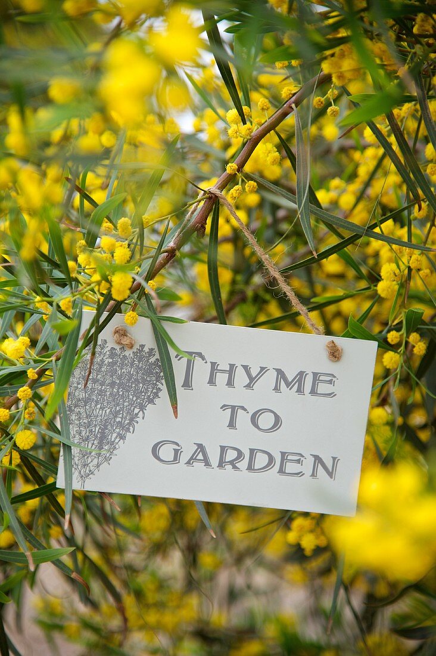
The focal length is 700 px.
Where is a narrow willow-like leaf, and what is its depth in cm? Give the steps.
Location: (340, 220)
Edges: (251, 176), (433, 251)
Apparent span = √((433 − 251)² + (251 − 176)²) = 197 px
Physical span ≈ 11.0 cm
Distance from the camera = focal length × physical span / apparent span = 700 × 11.0 / 197 = 39.1 cm
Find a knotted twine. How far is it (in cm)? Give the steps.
Location: (276, 275)
Edges: (210, 188), (339, 359)
Apparent span = √((339 − 210)² + (359 − 188)²) = 214 px
Physical span ≈ 11.5 cm
Distance from the camera = focal length × physical span / apparent span = 700 × 11.5 / 214 = 37.6 cm
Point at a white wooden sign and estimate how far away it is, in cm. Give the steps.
Location: (223, 417)
Edges: (68, 414), (364, 421)
Apparent span = √((364 − 68)² + (421 − 414)²) = 296 px
Physical span ≈ 16.3 cm
Distance from the camera = focal length × physical span / apparent span = 700 × 16.3 / 296 = 38.5 cm
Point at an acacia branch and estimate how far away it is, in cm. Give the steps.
Location: (211, 198)
Edges: (12, 406), (326, 73)
Apparent span = √((326 − 12)² + (406 − 73)²) = 458 px
Physical span ≈ 25.3 cm
Distance from the camera = focal length × physical span / apparent span = 700 × 25.3 / 458 = 38.7 cm
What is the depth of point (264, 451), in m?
0.384
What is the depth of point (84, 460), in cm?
38.1
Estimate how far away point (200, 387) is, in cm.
38.1
